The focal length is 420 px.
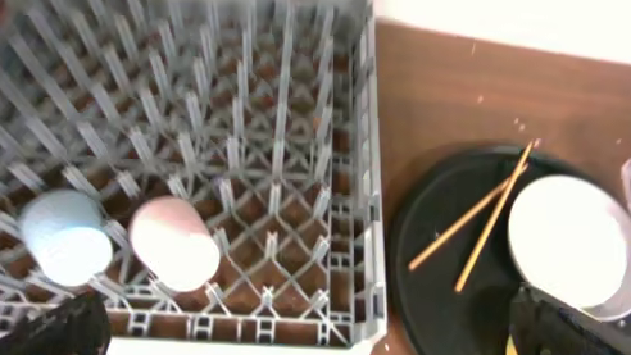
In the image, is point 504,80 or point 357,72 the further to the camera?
point 504,80

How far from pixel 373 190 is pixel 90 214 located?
0.284 metres

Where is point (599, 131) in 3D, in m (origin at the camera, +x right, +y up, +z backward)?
(0.448, 0.073, -0.650)

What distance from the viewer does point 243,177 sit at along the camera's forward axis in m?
0.518

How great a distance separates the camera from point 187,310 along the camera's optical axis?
1.480 feet

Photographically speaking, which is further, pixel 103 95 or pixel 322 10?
pixel 322 10

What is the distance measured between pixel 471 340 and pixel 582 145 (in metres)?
0.361

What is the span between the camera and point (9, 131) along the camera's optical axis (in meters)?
0.495

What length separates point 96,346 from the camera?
9.2cm

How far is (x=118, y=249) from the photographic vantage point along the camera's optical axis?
467mm

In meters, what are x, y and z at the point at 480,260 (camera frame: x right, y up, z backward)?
(0.209, -0.105, -0.529)

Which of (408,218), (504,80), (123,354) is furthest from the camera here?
(504,80)

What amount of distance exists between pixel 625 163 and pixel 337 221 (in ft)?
1.522

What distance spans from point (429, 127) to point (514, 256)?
0.212 metres

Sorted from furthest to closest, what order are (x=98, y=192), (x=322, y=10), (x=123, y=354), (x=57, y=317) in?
(x=322, y=10) > (x=98, y=192) > (x=123, y=354) > (x=57, y=317)

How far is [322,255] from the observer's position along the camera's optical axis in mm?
477

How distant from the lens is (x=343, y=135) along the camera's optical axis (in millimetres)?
578

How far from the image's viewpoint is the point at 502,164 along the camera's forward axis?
0.588 metres

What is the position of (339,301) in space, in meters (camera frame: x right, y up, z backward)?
(0.027, -0.142, -0.481)

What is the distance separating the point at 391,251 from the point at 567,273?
23.3 centimetres

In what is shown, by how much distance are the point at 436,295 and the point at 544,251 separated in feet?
0.538

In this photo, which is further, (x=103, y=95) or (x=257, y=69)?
(x=257, y=69)

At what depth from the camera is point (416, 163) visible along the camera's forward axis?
58.2 centimetres
